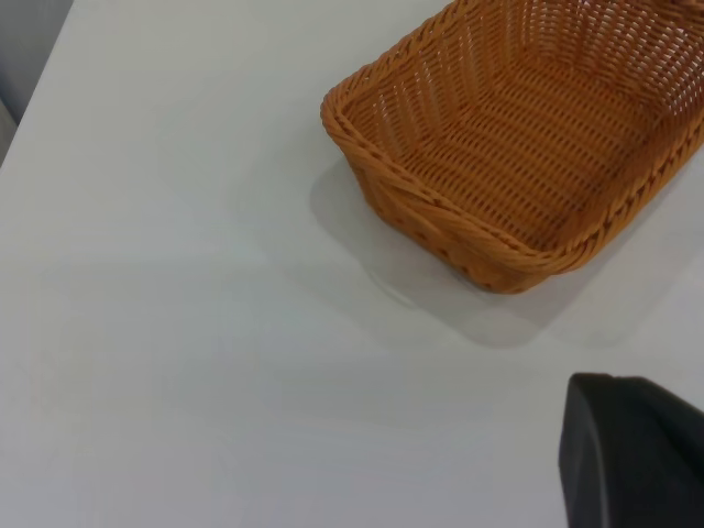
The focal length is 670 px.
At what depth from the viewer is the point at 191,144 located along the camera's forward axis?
51.0 cm

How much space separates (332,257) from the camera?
17.91 inches

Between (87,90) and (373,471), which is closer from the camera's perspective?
(373,471)

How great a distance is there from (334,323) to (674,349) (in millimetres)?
211

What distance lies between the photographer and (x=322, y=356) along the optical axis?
1.373 ft

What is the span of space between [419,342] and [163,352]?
16.1 centimetres

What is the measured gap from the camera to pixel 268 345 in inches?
16.63

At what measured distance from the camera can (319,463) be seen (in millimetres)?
390

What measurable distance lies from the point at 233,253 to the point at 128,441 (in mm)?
137

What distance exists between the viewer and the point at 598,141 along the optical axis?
534 mm

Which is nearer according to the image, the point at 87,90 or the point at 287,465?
the point at 287,465

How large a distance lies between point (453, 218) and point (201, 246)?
6.91 inches

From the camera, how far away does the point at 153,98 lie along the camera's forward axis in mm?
537

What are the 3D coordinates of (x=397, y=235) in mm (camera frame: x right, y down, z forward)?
(26, -26, 465)

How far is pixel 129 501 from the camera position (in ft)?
1.258

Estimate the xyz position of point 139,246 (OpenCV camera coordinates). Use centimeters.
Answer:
(-15.0, -1.8, 46.2)
